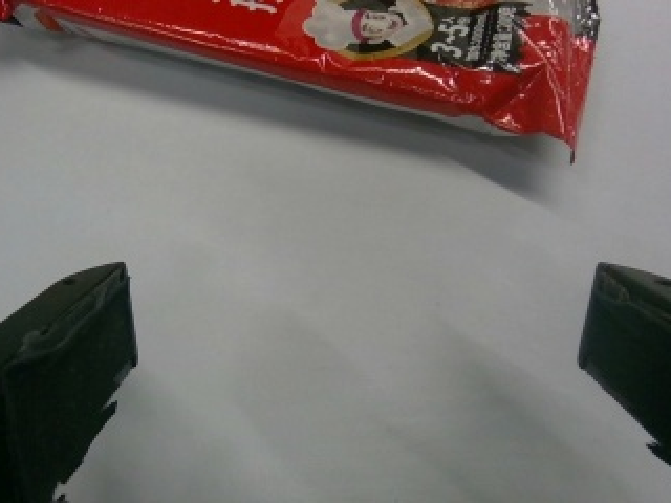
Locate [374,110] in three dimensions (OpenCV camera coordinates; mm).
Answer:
(14, -51, 164)

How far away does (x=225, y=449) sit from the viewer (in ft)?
0.369

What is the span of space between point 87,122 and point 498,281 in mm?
152

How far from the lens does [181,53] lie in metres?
0.157

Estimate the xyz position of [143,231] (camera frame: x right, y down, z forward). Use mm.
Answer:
(-61, -6, 142)

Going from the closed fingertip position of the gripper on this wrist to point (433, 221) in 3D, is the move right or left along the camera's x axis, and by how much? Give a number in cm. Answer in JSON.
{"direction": "right", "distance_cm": 2.6}

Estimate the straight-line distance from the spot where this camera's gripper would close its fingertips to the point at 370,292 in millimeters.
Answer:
21

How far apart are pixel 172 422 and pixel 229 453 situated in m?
0.017

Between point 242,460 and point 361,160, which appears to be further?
point 361,160

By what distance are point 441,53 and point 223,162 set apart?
0.078 metres

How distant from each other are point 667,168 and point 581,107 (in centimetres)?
3.9

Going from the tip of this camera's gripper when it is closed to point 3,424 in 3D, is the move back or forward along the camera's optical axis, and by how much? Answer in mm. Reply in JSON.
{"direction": "back", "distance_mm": 60}

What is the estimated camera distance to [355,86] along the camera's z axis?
14.3 centimetres

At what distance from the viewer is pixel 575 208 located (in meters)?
0.146

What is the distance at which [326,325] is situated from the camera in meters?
0.127

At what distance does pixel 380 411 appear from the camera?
0.117 meters

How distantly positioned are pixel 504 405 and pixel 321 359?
4.8cm

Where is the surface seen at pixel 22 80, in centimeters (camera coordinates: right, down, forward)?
(-12.4, -6.7, 17.3)

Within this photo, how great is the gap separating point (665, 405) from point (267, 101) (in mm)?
144

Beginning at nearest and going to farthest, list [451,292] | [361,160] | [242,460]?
1. [242,460]
2. [451,292]
3. [361,160]

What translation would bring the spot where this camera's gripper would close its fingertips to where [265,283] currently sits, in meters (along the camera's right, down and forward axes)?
(-0.025, 0.003, 0.020)

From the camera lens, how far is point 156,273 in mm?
135

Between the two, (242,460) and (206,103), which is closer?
(242,460)

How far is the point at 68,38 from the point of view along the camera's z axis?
0.184 meters

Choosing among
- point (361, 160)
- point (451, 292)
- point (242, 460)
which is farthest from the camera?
point (361, 160)

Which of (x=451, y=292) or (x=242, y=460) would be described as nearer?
(x=242, y=460)

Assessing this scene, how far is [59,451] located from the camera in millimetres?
62
